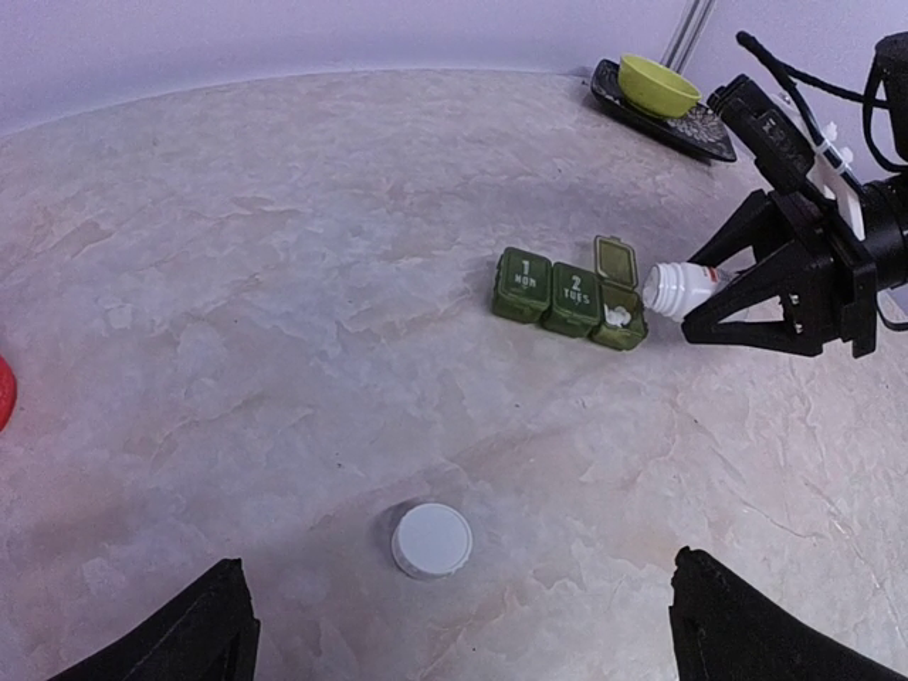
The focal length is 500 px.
Q: If the white cap at [433, 538] were packed so it is in the same image column as the white bottle at [678, 287], would that mean pushing it right? Answer in JSON.
A: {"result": "yes"}
Q: To turn away from the white bottle at [678, 287], should the wrist camera pan left or right? Answer in JSON.
A: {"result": "left"}
Q: If the photo were rotated 90 degrees clockwise, which would be further right: the white bottle at [678, 287] or the white cap at [433, 538]? Answer in JSON.
A: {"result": "the white bottle"}
